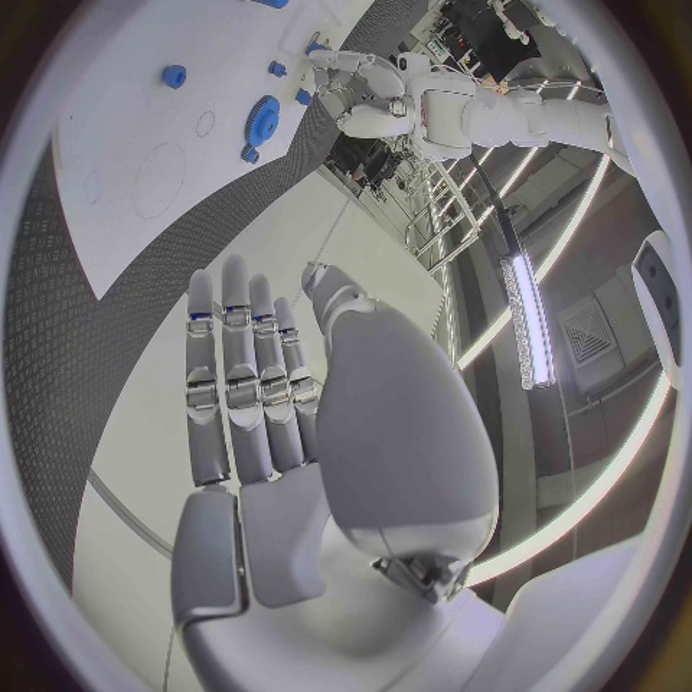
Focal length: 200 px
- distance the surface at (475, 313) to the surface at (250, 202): 308.7 cm
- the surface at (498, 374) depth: 205.0 cm
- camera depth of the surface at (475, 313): 250.4 cm
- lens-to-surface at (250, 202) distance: 35.7 cm
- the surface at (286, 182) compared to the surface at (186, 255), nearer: The surface at (186, 255)
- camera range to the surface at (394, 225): 270.7 cm
